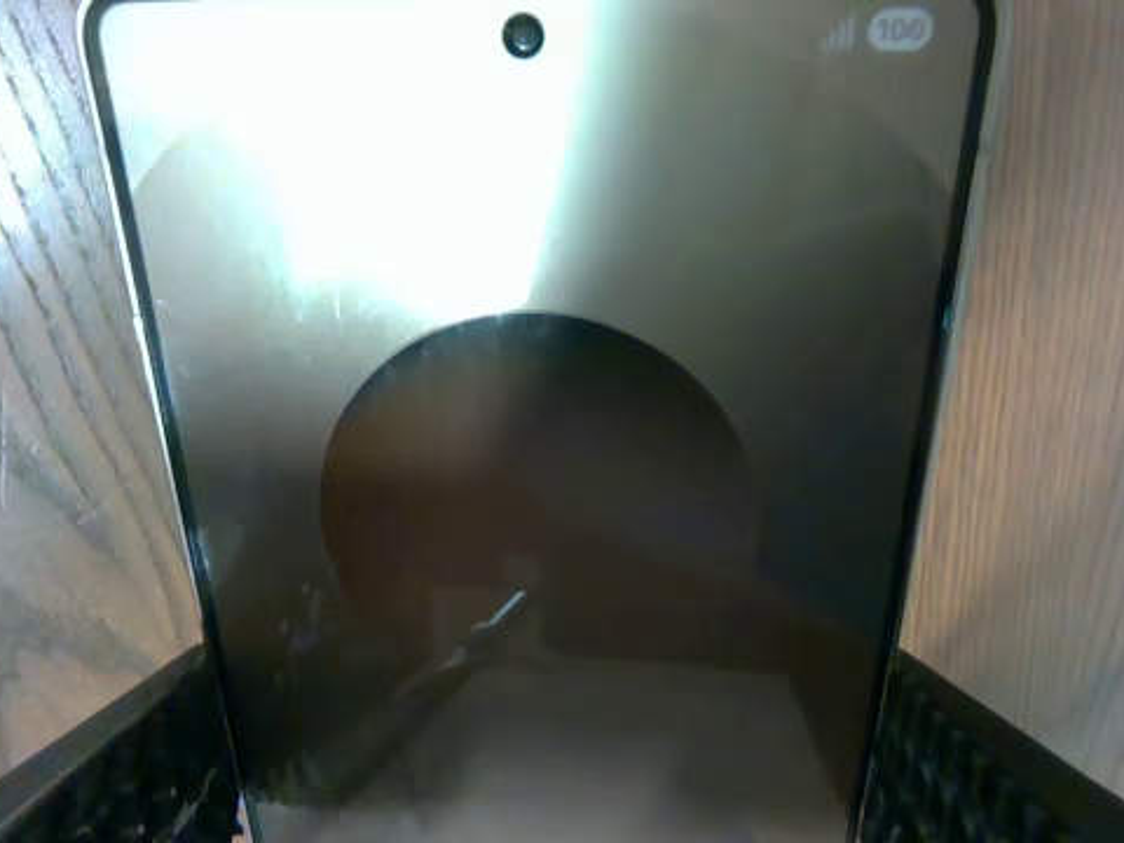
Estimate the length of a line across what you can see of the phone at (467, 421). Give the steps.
Real span ≈ 7.7 cm
Edge pixels: (162, 421), (933, 421)
Span in pixels = 933 − 162 = 771 px
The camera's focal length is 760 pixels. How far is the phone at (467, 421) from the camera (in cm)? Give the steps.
Distance = focal length × real span ÷ span in pixels = 760 × 7.7 ÷ 771 = 7.6 cm
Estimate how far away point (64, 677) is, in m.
0.228
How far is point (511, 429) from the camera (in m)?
0.076
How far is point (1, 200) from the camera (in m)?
0.175
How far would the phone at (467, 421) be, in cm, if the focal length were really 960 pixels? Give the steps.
Distance = focal length × real span ÷ span in pixels = 960 × 7.7 ÷ 771 = 9.6 cm
